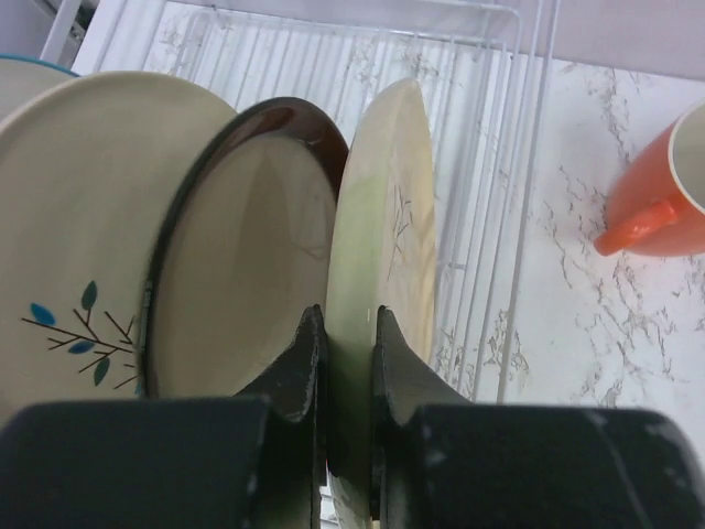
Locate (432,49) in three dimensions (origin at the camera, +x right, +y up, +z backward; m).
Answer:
(0.064, 0.189, -0.374)

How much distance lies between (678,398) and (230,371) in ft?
0.990

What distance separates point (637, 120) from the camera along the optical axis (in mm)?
344

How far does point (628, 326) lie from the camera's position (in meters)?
0.311

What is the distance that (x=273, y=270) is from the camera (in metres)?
0.228

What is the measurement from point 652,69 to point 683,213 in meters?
0.185

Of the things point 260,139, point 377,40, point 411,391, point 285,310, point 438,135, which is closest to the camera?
point 411,391

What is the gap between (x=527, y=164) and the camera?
1.130 feet

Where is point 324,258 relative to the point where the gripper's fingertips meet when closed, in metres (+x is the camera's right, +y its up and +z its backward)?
(-0.020, 0.024, -0.127)

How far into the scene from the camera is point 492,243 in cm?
33.3

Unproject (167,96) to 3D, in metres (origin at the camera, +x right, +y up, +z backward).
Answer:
(-0.095, 0.085, -0.214)

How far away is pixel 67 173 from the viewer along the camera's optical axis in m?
0.181

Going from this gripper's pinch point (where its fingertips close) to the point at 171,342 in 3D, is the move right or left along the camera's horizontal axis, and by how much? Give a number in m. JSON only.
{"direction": "left", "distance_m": 0.066}

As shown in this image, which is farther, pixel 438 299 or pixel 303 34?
pixel 303 34

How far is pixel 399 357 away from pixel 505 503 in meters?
0.070

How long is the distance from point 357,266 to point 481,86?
1.019ft

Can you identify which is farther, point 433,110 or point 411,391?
point 433,110

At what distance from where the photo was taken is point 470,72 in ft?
1.201

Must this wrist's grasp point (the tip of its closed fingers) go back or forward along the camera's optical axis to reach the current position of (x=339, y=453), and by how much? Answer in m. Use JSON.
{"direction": "back", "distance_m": 0.045}

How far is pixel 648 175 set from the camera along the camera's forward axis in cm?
25.2

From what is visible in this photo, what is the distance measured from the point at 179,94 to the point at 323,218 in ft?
0.341

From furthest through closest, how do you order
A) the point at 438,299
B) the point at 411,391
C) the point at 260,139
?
the point at 438,299 > the point at 260,139 > the point at 411,391

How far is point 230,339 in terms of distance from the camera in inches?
7.81

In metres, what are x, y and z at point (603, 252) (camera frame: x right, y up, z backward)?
(0.150, 0.008, -0.263)

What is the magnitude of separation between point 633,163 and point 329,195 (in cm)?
19.9

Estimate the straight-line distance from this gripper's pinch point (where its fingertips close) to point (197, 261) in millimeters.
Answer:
67

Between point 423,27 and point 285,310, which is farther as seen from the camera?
point 423,27
